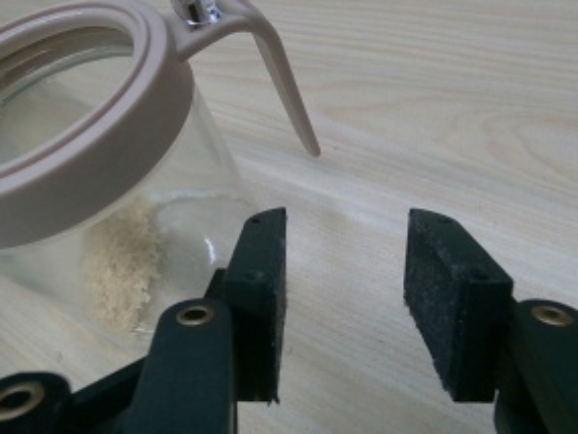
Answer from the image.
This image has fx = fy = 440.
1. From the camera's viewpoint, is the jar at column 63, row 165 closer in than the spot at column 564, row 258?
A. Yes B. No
A. Yes
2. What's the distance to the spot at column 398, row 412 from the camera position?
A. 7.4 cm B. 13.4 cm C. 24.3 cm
B. 13.4 cm
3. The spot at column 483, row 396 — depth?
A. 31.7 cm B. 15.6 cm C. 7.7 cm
C. 7.7 cm
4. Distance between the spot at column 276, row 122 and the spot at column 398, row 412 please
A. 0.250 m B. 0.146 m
B. 0.146 m
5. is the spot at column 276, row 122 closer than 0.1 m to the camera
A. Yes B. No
B. No
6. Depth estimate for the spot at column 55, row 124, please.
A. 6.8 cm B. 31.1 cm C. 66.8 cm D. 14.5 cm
D. 14.5 cm
